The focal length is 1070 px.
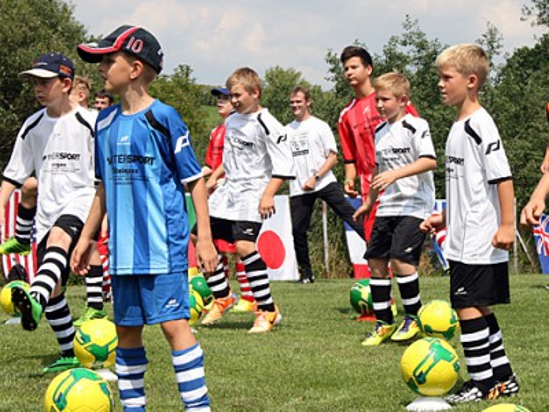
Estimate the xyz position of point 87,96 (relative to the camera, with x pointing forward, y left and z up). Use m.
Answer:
(10.75, 1.86, 1.08)

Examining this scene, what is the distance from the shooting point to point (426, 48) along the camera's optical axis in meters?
34.2

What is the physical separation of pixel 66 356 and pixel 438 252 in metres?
13.7

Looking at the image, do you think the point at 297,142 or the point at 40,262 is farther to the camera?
the point at 297,142

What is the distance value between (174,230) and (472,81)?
2296 mm

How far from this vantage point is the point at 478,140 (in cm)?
653

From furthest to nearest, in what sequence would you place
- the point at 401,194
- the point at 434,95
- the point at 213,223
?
1. the point at 434,95
2. the point at 213,223
3. the point at 401,194

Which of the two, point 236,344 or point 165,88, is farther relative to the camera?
point 165,88

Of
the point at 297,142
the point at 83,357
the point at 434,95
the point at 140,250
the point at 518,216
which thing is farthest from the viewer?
the point at 434,95

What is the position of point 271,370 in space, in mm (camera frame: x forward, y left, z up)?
(7670, 24, -1173)

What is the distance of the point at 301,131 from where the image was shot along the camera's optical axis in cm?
1557

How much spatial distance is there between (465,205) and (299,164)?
8.86 meters

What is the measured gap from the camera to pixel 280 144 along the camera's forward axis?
1040 centimetres

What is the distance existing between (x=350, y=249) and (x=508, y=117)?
52.7 feet

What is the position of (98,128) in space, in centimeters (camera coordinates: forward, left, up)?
(576, 94, 41)

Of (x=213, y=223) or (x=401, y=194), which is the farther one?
(x=213, y=223)

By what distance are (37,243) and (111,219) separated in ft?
9.33

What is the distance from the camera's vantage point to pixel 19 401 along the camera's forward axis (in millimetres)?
6651

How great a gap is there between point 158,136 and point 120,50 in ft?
1.61

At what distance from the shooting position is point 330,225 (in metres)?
22.0

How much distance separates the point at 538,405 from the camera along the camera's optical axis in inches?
237

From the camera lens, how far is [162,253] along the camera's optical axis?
215 inches

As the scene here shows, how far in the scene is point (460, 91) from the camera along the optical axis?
6.68 metres
